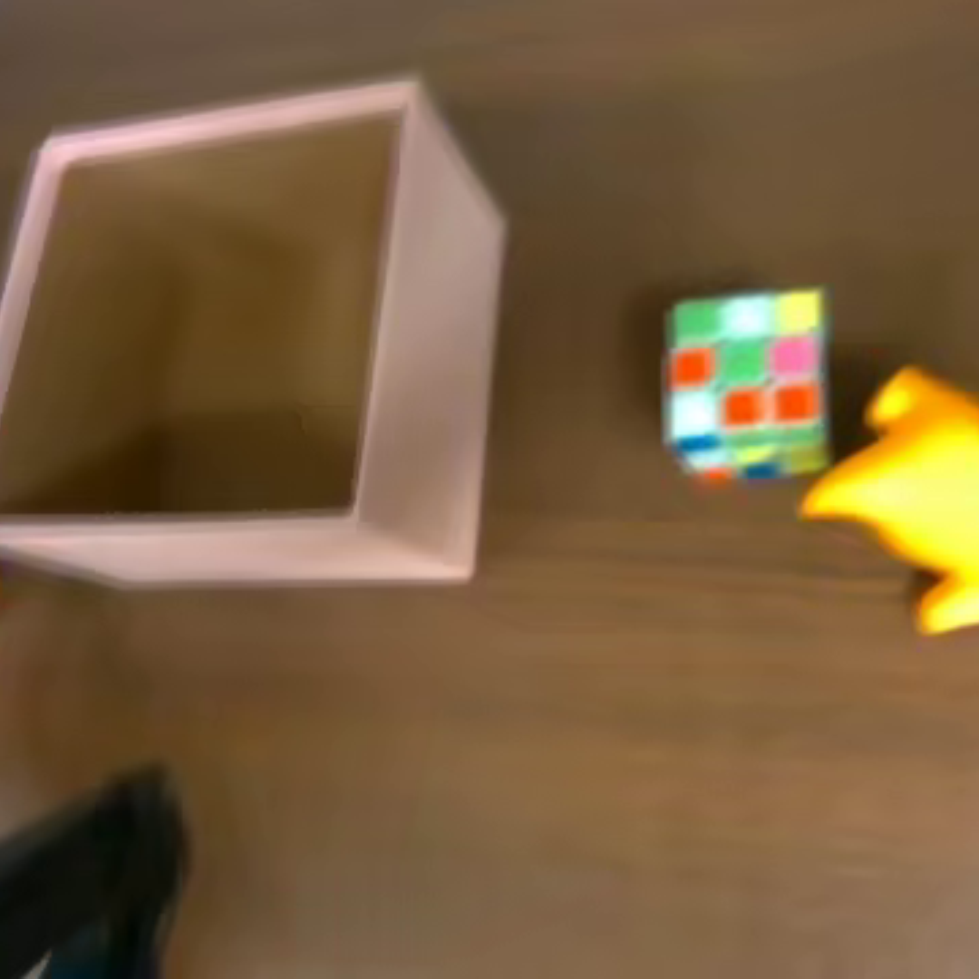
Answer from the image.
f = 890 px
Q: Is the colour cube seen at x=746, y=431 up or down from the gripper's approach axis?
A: down
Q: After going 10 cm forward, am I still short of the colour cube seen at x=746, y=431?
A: yes
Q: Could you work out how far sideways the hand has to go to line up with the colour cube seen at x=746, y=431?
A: 5.0 cm to the right
